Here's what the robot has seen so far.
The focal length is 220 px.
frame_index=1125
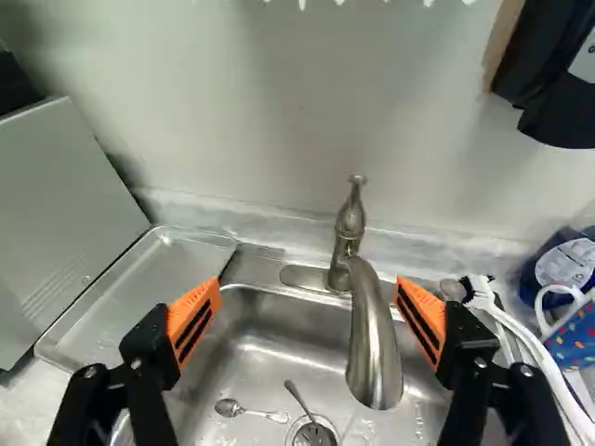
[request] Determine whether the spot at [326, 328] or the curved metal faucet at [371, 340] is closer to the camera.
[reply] curved metal faucet at [371, 340]
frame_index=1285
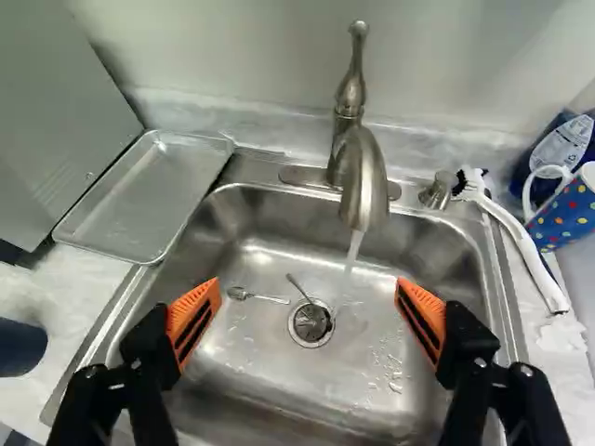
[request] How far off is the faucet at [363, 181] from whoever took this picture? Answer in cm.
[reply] 21.0
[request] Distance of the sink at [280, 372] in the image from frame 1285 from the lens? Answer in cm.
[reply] 46.1
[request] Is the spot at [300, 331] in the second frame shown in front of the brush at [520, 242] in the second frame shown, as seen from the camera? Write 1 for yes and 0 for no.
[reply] 0
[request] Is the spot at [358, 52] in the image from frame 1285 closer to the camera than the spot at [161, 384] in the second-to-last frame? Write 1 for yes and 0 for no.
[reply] 0
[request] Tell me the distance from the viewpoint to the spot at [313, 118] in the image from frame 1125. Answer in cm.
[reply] 34.2
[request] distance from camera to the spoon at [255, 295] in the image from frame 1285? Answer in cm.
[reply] 53.9
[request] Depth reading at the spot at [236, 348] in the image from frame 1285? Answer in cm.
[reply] 48.5
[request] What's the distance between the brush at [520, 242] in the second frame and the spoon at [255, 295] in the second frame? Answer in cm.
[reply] 53.3
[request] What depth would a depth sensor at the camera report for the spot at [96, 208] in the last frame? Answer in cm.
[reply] 42.9
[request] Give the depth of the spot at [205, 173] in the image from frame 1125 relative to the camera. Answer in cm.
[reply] 46.4
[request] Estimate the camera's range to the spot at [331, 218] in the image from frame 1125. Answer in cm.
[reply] 45.8
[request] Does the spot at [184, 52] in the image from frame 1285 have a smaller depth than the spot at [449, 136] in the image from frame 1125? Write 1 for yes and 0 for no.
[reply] 0
